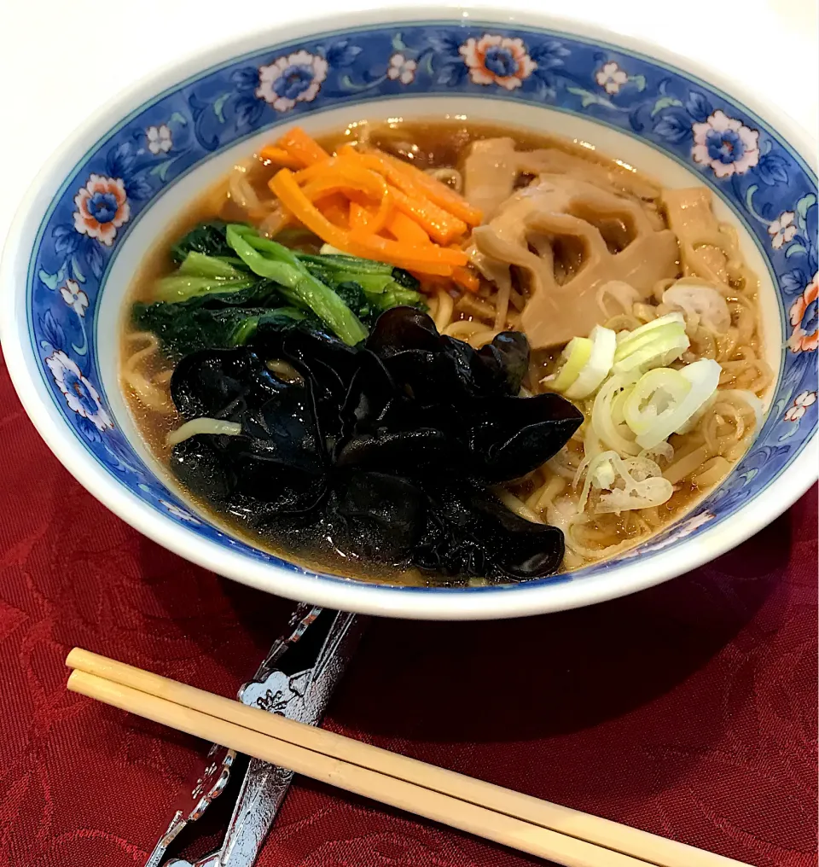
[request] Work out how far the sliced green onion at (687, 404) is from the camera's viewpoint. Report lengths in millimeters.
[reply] I'd say 235 millimeters.
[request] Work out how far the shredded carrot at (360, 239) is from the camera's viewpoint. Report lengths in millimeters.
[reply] I'd say 275 millimeters.
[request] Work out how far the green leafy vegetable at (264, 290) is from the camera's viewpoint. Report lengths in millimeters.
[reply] I'd say 264 millimeters.
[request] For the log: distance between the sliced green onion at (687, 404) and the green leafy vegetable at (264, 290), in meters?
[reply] Straight line: 0.105 meters.
